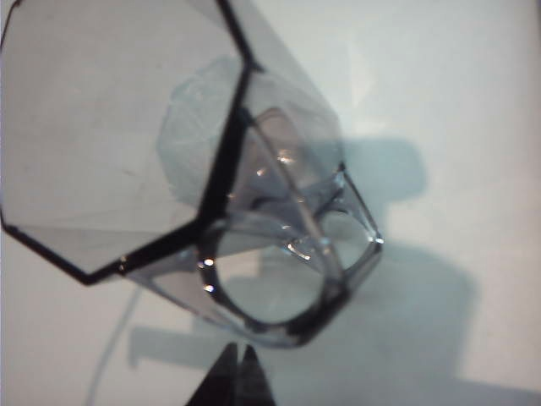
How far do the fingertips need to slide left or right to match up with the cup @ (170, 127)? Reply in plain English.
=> Lining my fingers up with the cup @ (170, 127) takes a sideways move of 0.051 meters to the left.
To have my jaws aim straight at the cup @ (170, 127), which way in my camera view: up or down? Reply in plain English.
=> For the jaws to point directly at the cup @ (170, 127), the camera frame direction is up.
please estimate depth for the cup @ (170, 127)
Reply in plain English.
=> Relative to the camera, the cup @ (170, 127) sits at a depth of 0.212 meters.
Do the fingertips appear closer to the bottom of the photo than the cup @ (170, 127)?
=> Yes.
